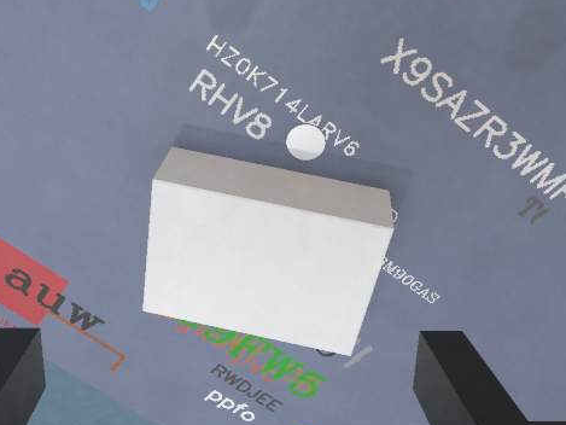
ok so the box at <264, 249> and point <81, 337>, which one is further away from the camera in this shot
point <81, 337>
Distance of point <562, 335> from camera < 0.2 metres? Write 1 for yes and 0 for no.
0
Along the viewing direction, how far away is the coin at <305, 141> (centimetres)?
27.7
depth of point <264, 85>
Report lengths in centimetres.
26.6
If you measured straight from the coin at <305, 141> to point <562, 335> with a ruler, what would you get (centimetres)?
17.5
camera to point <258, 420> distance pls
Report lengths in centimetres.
38.2
